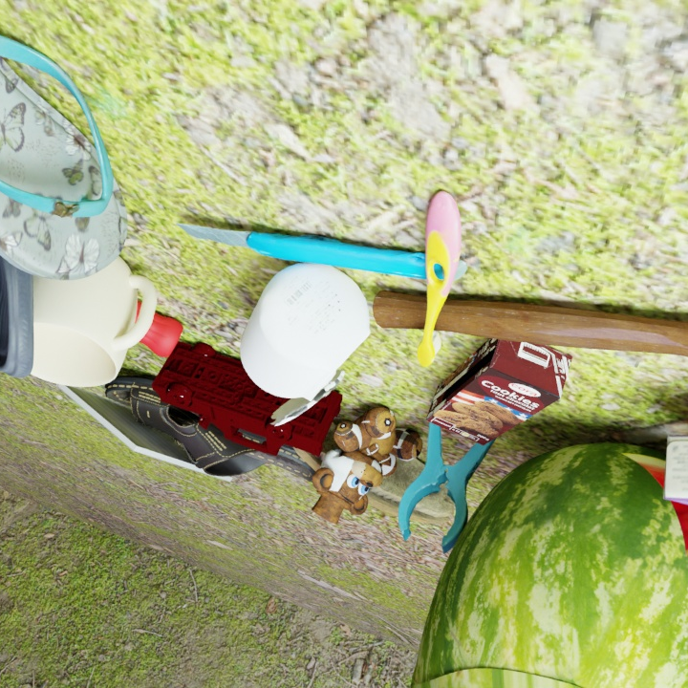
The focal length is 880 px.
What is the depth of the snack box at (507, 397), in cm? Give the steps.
Edge pixels: (454, 434), (547, 346)
Physical size across the line of sight ≈ 9.3 cm
Apparent size = sqrt((547 - 454)^2 + (434 - 346)^2) = 128 px
Depth = focal length * physical size / apparent size = 880 * 9.3 / 128 = 63.9 cm
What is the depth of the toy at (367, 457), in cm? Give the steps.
Edge pixels: (394, 421), (312, 509)
Physical size across the line of sight ≈ 11.2 cm
Apparent size = sqrt((394 - 312)^2 + (509 - 421)^2) = 120 px
Depth = focal length * physical size / apparent size = 880 * 11.2 / 120 = 82.1 cm
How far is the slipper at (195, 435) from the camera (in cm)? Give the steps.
Edge pixels: (109, 383), (309, 479)
Physical size across the line of sight ≈ 25.6 cm
Apparent size = sqrt((309 - 109)^2 + (479 - 383)^2) = 222 px
Depth = focal length * physical size / apparent size = 880 * 25.6 / 222 = 101.5 cm
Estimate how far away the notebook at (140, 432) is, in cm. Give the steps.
Edge pixels: (58, 385), (231, 480)
Physical size across the line of sight ≈ 23.6 cm
Apparent size = sqrt((231 - 58)^2 + (480 - 385)^2) = 197 px
Depth = focal length * physical size / apparent size = 880 * 23.6 / 197 = 105.4 cm
